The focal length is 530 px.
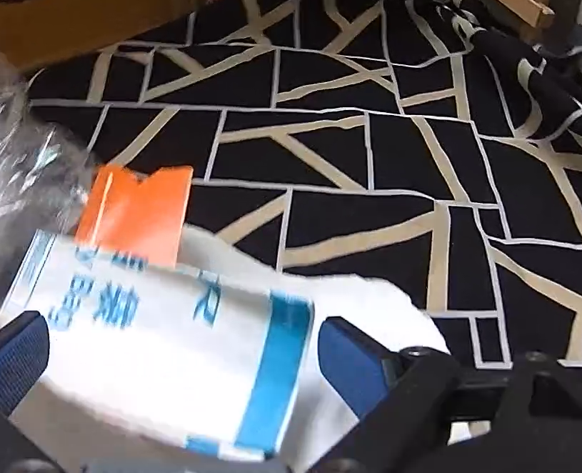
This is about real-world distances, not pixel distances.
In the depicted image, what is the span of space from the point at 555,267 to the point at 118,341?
20.4 cm

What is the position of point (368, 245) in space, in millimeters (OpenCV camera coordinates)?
(37, 4, 250)

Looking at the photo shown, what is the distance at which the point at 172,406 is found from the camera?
0.525 ft

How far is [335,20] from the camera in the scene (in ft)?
1.315

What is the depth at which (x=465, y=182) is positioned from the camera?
28.2 cm

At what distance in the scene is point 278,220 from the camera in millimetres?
260

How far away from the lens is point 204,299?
0.598 feet

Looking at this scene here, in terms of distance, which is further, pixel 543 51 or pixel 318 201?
pixel 543 51

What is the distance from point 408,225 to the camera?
0.259m

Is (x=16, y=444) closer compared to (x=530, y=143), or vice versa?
(x=16, y=444)

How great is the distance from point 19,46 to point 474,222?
0.347 metres

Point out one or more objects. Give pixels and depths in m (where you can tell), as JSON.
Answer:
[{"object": "orange card", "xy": [136, 209]}, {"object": "black patterned cloth", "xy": [409, 181], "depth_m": 0.280}]

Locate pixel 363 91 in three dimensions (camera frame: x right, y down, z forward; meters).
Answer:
(0.051, -0.096, 0.348)

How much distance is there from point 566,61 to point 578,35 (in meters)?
0.021

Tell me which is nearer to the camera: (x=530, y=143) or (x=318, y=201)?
(x=318, y=201)

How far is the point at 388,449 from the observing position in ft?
0.220

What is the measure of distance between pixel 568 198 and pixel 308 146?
157mm

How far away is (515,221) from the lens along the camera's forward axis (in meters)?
0.264
